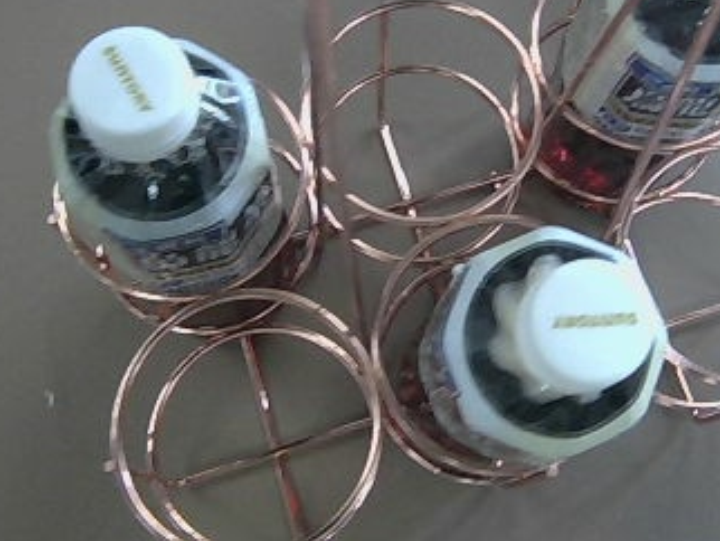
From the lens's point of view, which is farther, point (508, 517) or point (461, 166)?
point (461, 166)

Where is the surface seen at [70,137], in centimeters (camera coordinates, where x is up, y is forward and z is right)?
(4.1, 32.3, -8.9)

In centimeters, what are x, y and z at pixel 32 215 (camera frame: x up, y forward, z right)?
(2.5, 48.1, -14.9)

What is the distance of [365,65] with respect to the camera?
1.648 ft

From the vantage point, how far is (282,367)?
1.516 feet

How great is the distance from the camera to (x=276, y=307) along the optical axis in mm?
466

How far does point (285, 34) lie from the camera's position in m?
0.504

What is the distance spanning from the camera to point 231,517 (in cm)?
44.6

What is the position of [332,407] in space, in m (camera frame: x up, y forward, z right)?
(-0.060, 0.457, -0.012)

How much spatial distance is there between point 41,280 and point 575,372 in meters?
0.273

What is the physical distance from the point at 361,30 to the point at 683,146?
0.174 meters

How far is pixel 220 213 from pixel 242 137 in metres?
0.026

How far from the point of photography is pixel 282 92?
49.7 cm

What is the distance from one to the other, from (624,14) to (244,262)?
15.5 centimetres

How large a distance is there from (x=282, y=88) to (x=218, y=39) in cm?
4.1

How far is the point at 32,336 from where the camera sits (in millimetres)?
466

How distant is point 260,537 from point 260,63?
22.0cm

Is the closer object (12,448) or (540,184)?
(12,448)

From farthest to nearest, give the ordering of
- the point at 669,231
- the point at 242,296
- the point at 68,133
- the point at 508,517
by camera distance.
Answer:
1. the point at 669,231
2. the point at 508,517
3. the point at 242,296
4. the point at 68,133

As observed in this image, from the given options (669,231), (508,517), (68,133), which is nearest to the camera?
(68,133)

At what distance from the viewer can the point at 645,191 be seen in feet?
1.534

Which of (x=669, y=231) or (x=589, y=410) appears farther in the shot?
(x=669, y=231)

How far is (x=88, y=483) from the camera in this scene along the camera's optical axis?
1.476ft
